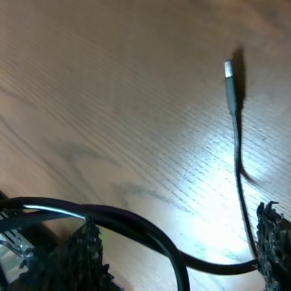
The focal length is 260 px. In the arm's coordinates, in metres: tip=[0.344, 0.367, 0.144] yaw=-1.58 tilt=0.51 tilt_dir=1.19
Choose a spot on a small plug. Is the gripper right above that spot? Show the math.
Small plug: pixel (231, 81)
Going straight down, the gripper lands at: (252, 146)
Offset right in the picture ≈ -0.019 m
Offset up in the picture ≈ 0.054 m
Picture right, in the arm's axes = (cos(yaw), sin(yaw)) = (cos(-1.58), sin(-1.58)) = (-0.009, -1.000)
Picture up, in the arm's axes = (-sin(yaw), cos(yaw)) = (1.000, -0.009)
Move = offset right * picture right + offset up * picture up = -0.019 * (-0.009, -1.000) + 0.054 * (1.000, -0.009) = (0.054, 0.019) m
New position = tip + move = (0.344, 0.367) + (0.054, 0.019) = (0.398, 0.386) m
Distance to move = sqrt(0.054^2 + 0.019^2) = 0.057 m
Lined up (within 0.02 m)? 0.057 >= 0.02, so no
